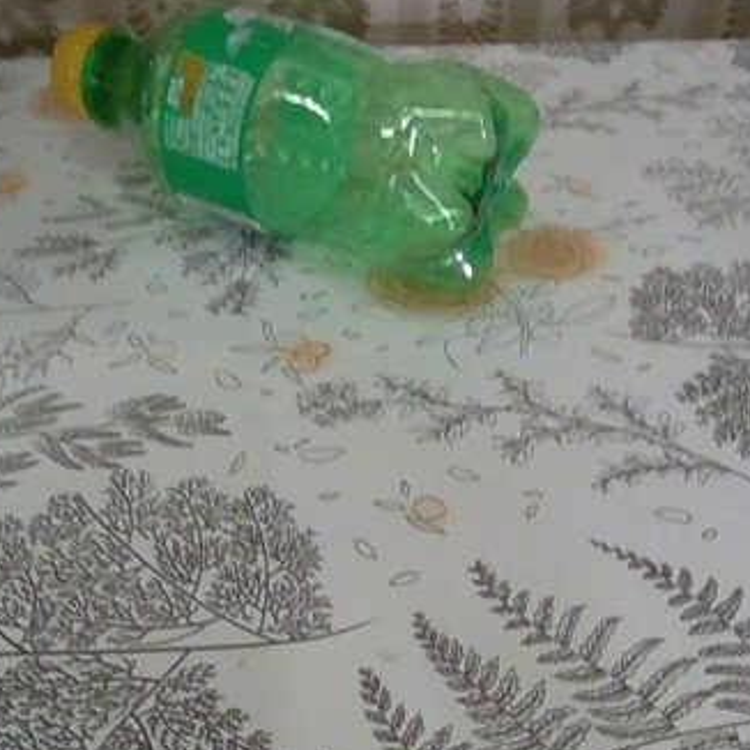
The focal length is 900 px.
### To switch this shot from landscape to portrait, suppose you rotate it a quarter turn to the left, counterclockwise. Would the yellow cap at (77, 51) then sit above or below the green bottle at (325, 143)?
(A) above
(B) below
B

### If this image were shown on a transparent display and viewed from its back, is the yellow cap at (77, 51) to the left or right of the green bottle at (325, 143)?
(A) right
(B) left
A

